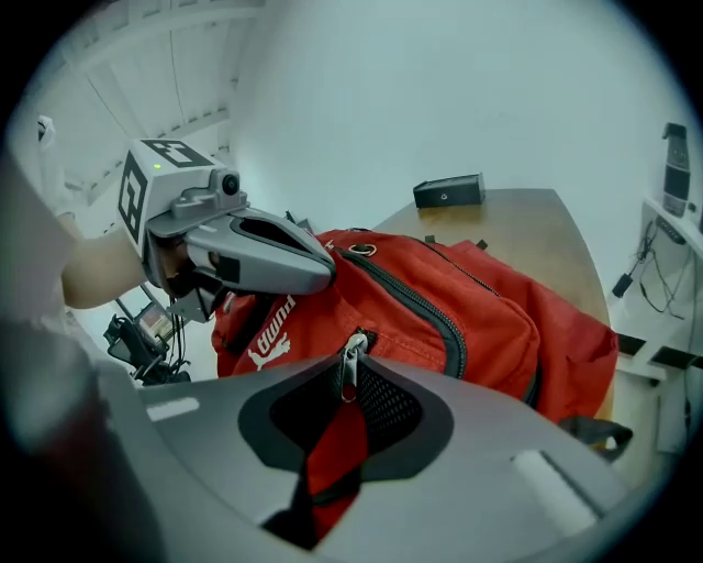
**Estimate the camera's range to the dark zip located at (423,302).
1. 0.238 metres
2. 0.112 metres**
2

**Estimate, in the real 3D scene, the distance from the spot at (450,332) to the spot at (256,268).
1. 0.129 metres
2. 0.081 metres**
1

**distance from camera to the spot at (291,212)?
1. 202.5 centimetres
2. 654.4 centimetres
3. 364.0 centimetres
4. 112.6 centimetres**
1

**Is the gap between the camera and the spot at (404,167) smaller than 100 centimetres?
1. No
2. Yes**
2

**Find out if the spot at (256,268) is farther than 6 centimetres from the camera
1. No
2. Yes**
2

